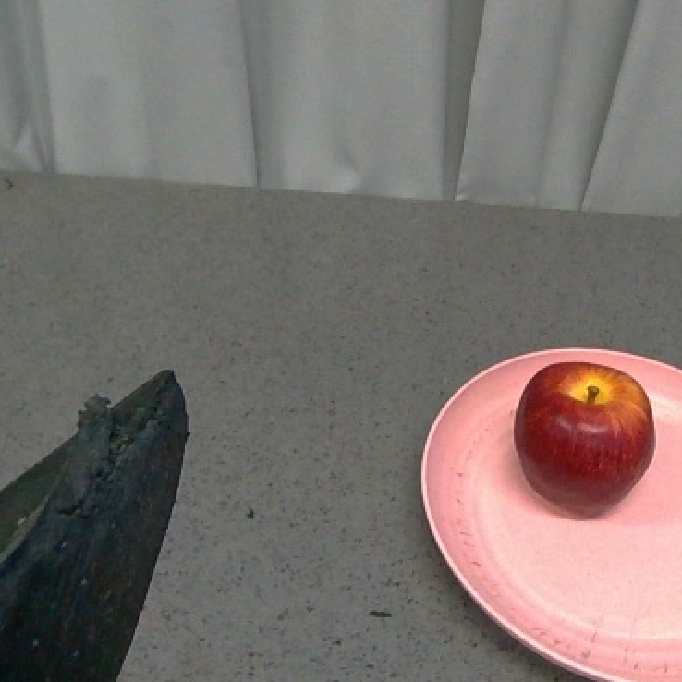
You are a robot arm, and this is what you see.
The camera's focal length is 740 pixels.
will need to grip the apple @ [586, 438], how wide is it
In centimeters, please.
It's about 7.5 cm across.
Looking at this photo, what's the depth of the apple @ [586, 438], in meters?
Looks like 0.389 m.
